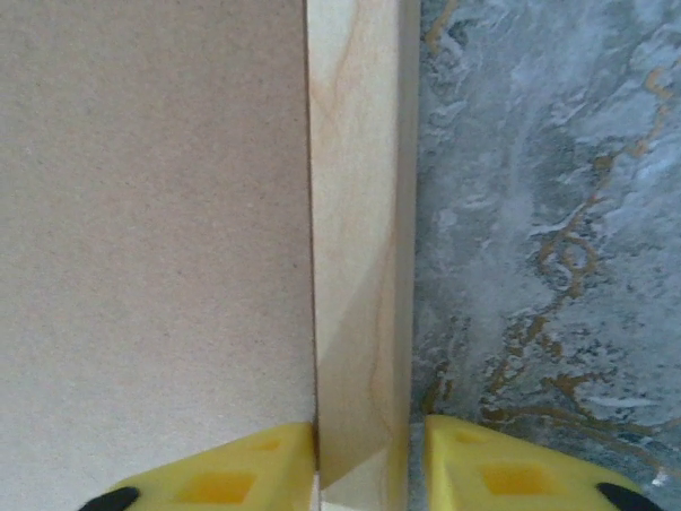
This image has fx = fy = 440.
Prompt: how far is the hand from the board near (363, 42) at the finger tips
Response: 76 mm away.

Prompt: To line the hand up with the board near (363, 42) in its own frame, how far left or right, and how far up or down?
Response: Move the gripper 1 mm to the left and 75 mm up.

